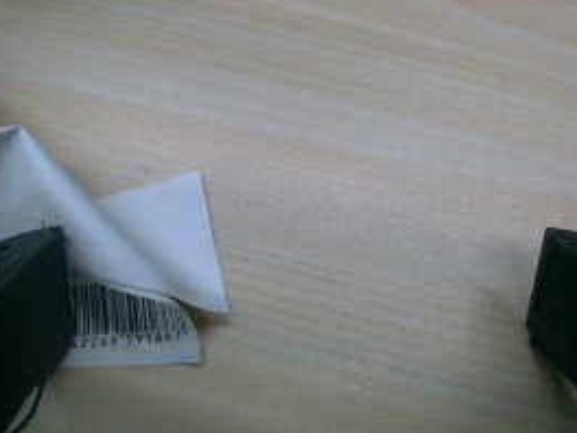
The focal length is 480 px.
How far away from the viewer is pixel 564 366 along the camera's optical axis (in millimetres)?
83

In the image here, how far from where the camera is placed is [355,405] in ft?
0.31

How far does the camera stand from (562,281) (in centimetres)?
8.1

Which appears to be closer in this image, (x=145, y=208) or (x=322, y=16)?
(x=145, y=208)

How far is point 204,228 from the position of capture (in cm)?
10.7

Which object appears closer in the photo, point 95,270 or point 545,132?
point 95,270

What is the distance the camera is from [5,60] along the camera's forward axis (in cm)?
12.6

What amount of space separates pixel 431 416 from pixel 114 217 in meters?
0.08

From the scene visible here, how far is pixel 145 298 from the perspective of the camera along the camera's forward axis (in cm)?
9.9

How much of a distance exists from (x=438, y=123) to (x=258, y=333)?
0.231ft

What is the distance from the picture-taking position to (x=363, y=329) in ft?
0.33

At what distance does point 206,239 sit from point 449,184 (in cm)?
5.9

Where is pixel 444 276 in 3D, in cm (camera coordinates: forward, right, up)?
(10.6, 3.4, -1.3)

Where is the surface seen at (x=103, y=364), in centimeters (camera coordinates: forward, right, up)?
(9.3, -3.7, -3.0)

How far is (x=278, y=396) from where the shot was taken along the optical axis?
0.305 feet

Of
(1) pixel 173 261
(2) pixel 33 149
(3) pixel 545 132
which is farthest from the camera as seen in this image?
(3) pixel 545 132

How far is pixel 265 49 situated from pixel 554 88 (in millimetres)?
79

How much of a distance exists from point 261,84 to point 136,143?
3.7cm

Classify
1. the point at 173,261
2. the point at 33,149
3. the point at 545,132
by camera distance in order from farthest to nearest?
the point at 545,132, the point at 173,261, the point at 33,149

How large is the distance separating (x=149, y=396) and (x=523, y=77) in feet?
0.41

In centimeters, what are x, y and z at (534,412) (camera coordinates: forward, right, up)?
(9.5, 4.7, -3.8)

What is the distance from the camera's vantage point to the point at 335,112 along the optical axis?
0.12m
